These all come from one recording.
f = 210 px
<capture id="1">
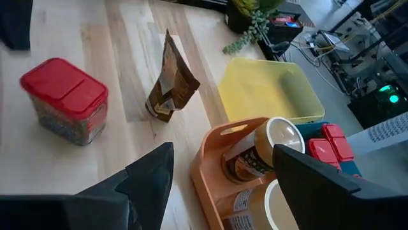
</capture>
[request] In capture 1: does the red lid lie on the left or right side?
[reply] Left.
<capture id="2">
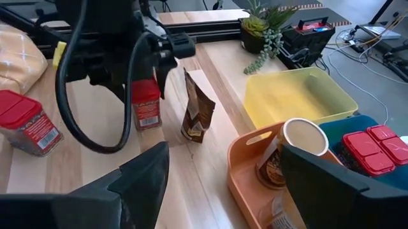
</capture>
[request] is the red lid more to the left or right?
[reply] Left.
